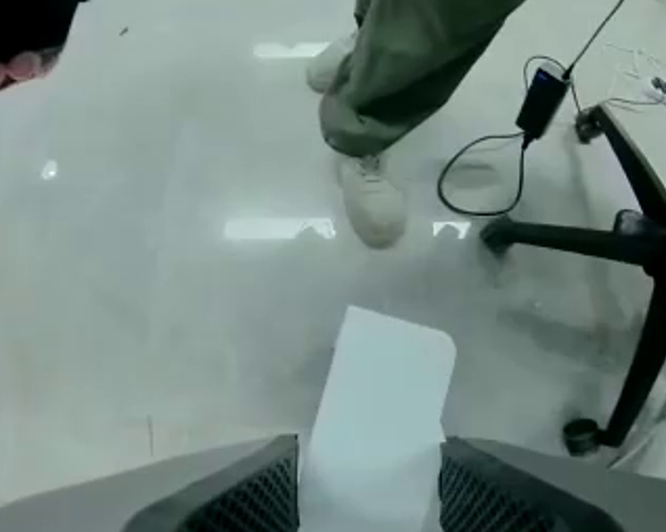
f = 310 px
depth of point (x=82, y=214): 21 in
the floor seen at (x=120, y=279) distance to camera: 20 in
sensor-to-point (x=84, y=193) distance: 22 in
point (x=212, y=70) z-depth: 22 in
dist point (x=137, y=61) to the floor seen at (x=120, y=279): 19 in
